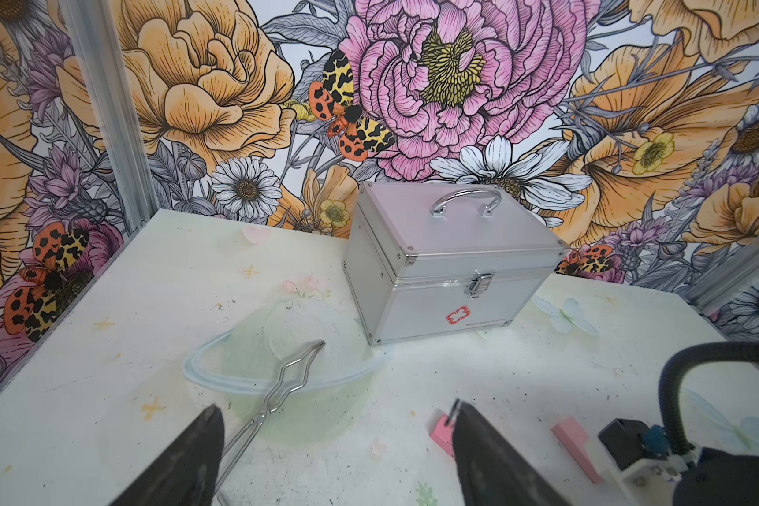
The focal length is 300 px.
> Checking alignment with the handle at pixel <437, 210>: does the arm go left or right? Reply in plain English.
right
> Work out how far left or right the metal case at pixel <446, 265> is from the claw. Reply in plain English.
Probably 5.0in to the right.
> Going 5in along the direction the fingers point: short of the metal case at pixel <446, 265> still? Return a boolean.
true
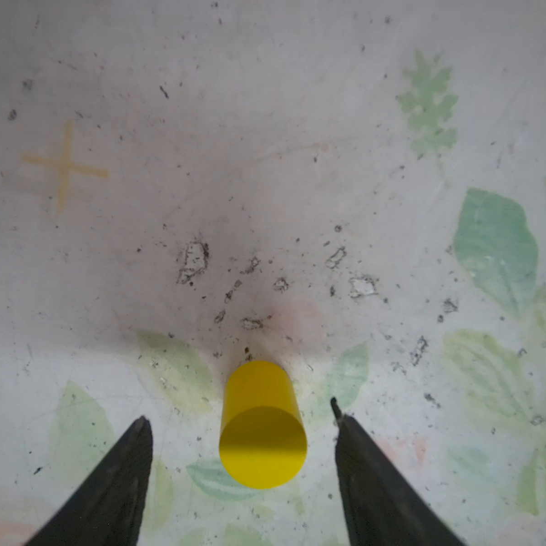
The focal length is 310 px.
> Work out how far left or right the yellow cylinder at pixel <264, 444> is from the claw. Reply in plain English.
Probably 0.3in to the right.
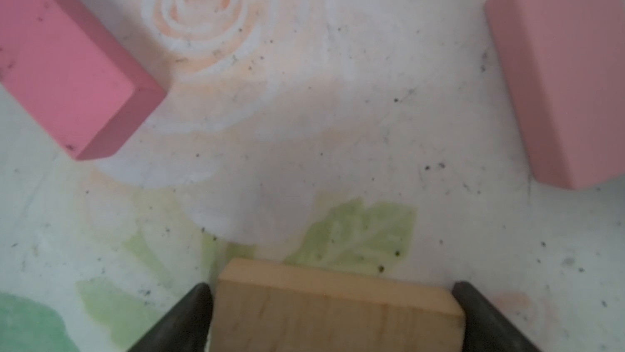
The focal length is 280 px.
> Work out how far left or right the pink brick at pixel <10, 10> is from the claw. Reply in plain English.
Probably 3.6in to the left.
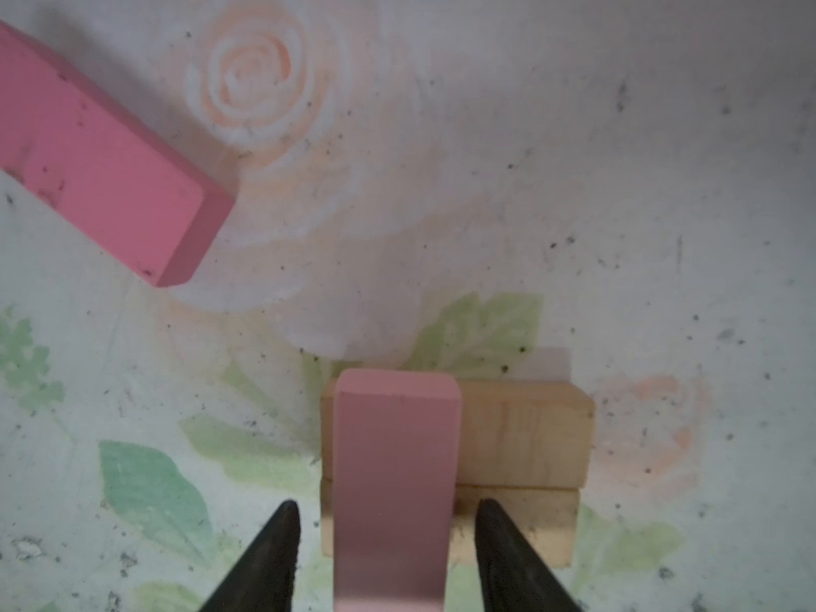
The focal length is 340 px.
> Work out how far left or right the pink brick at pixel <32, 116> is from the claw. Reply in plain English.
Probably 3.3in to the left.
